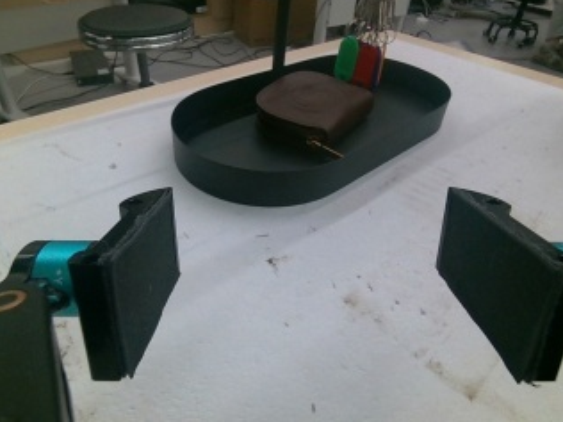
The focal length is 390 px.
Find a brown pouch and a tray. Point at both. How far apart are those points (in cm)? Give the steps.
Brown pouch: pixel (314, 105), depth ~ 33.9 cm
Tray: pixel (252, 171), depth ~ 25.4 cm
Difference in the image plane ~ 8.2 cm
Depth difference = 33.9 - 25.4 = 8.5 cm
Distance = sqrt(difference in the image plane**2 + depth difference**2) = sqrt(8.2**2 + 8.5**2) = 11.8 cm
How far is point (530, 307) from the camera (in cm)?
7.4
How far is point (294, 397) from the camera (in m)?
0.170
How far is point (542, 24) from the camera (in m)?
2.938
